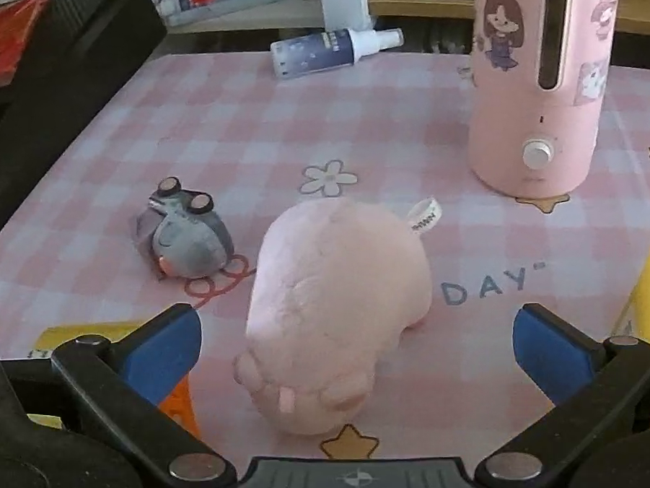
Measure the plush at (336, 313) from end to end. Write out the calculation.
Physical span ≈ 10.3 cm
Opposite edges: (311, 434), (360, 203)
Span in the image = √((360 - 311)² + (434 - 203)²) = 236 px
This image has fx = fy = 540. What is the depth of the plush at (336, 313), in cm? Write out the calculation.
Distance from the camera = focal length · physical span / span in the image = 540 · 10.3 / 236 = 23.6 cm
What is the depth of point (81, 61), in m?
0.462
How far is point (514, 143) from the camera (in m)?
0.316
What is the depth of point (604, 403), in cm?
6.9
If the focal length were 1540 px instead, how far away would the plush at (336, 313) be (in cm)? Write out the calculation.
Distance from the camera = focal length · physical span / span in the image = 1540 · 10.3 / 236 = 67.2 cm
